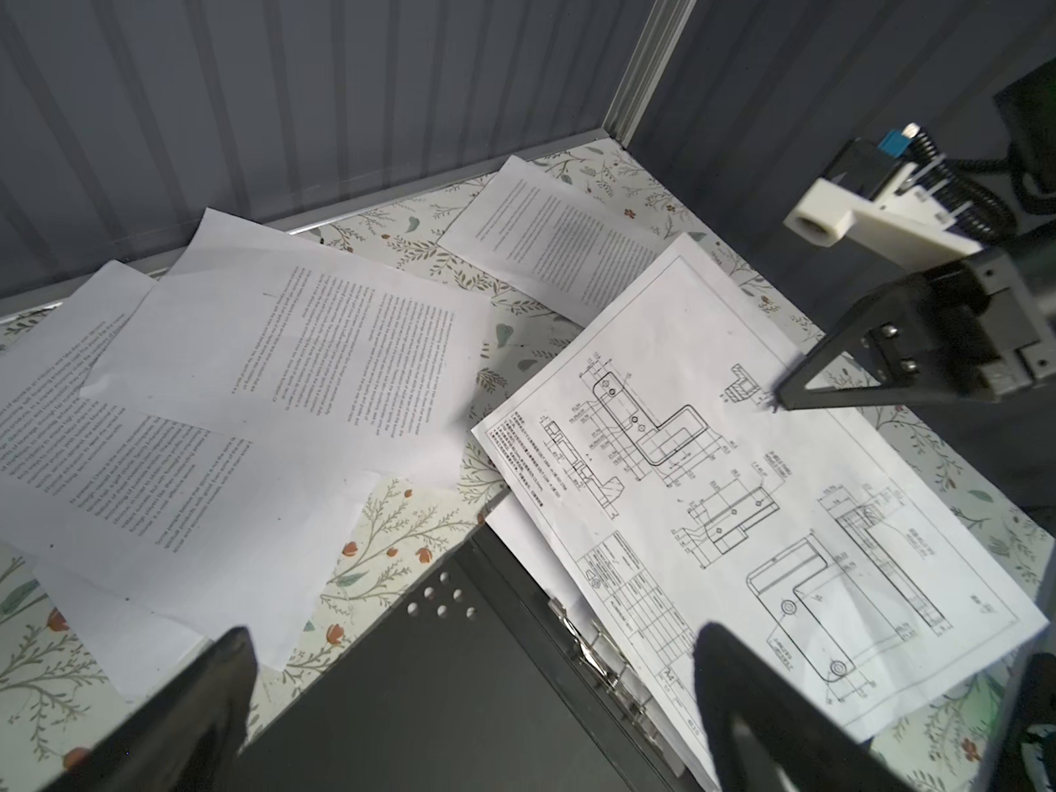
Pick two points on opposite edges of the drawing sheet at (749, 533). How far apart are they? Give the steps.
Real size: about 20.7 cm
Edge pixels: (622, 648), (869, 425)
Size in the image = sqrt((869 - 622)^2 + (648 - 425)^2) = 333 px
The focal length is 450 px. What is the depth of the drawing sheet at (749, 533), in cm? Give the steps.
Distance from the camera = focal length * real size / size in the image = 450 * 20.7 / 333 = 28.0 cm
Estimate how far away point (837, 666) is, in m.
0.273
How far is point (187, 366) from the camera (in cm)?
36.7
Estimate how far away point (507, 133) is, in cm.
61.6
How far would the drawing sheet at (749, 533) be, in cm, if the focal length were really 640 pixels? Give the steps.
Distance from the camera = focal length * real size / size in the image = 640 * 20.7 / 333 = 39.8 cm
